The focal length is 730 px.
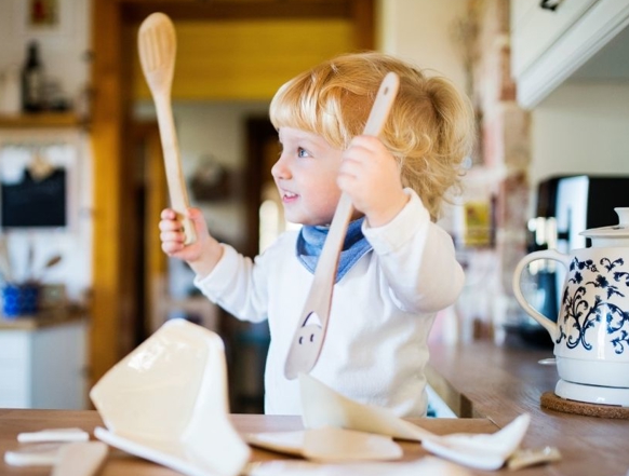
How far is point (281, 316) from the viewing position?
1034 millimetres

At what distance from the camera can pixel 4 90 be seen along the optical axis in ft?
9.63

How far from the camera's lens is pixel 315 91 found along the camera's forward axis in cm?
95

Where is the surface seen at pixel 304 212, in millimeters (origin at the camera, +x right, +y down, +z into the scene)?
(-13, -34, 965)

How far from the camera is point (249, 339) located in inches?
188

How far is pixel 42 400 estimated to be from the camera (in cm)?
262

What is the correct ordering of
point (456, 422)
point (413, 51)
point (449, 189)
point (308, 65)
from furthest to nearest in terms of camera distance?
1. point (308, 65)
2. point (413, 51)
3. point (449, 189)
4. point (456, 422)

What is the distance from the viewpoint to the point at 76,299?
3030 millimetres

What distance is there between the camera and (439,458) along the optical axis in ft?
1.77

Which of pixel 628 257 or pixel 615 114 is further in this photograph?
pixel 615 114

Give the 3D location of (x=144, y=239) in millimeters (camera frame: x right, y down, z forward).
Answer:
(-1352, 9, 5820)

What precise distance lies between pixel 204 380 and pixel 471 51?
184cm

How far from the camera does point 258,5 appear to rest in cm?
313

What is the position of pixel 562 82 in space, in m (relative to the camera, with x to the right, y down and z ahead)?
(0.49, -0.31, 1.46)

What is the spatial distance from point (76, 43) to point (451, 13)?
1.66 metres

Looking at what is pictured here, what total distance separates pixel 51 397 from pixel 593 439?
2.43 m

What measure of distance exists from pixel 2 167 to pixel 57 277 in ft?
1.70

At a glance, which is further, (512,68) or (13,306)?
(13,306)

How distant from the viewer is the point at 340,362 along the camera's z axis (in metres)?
0.92

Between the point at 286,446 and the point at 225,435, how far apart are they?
62 mm

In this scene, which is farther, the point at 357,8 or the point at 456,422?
the point at 357,8

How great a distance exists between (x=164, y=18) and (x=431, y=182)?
0.41 metres

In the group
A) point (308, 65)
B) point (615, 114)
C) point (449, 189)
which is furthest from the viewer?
point (308, 65)
